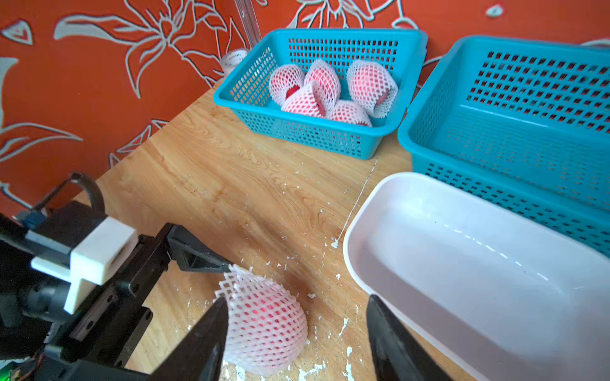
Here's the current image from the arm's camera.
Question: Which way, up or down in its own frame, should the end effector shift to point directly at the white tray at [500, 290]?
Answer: Down.

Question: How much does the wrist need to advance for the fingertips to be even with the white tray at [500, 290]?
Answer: Approx. 0.117 m.

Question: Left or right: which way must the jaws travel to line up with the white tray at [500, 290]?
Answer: right

